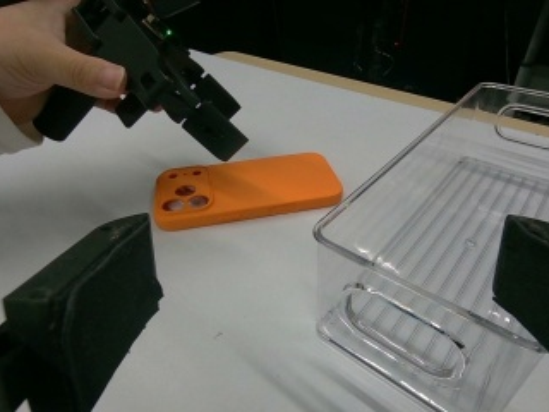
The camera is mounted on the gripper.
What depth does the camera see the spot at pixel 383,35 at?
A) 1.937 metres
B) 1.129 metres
A

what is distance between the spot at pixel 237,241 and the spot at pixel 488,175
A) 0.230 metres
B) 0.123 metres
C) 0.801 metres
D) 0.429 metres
A

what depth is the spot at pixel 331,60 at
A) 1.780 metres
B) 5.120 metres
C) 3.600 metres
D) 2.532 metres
A

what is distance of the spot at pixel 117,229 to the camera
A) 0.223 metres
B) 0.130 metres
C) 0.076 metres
C

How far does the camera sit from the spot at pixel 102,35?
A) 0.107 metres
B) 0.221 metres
B

